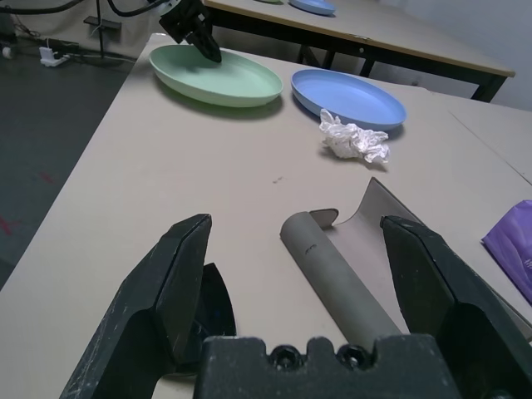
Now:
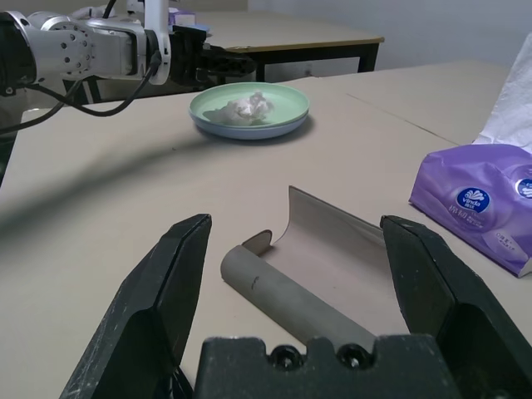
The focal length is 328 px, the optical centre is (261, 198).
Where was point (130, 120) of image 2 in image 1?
[237, 71]
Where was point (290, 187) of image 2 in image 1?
[373, 178]
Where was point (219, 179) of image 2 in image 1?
[302, 151]
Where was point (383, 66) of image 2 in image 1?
[502, 102]
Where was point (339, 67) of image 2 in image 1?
[449, 89]
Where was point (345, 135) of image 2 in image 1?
[436, 155]
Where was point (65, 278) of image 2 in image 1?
[149, 182]
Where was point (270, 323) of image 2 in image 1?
[310, 291]
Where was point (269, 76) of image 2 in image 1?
[375, 73]
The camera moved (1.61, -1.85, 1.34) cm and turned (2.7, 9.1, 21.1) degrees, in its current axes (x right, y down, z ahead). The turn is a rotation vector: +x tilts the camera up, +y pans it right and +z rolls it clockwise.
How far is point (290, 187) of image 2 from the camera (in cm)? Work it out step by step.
Match in image 1: (373, 178)
Lens distortion: small
Corrected for the turn = (373, 178) rotated by (-2.7, -9.1, -21.1) degrees = (307, 166)
Disparity in y = 166 - 187 = -21 px
Pixels from centre = 166 - 198 = -32 px
Depth = (focal length · move down - pixels from centre · move ahead) / disparity = (328 · (-1.85) - (-32) · 1.34) / (-21) = (-606.8 - (-42.88)) / (-21) = -563.92 / (-21) = 26.9 cm
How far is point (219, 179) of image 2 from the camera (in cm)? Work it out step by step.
Match in image 1: (302, 151)
Lens distortion: small
Corrected for the turn = (302, 151) rotated by (-2.7, -9.1, -21.1) degrees = (234, 164)
Disparity in x = 234 - 219 = 15 px
Pixels from centre = 234 - 261 = -27 px
Depth = (focal length · move right - pixels from centre · move ahead) / disparity = (328 · 1.61 - (-27) · 1.34) / 15 = (528.08 - (-36.18)) / 15 = 564.26 / 15 = 37.6 cm
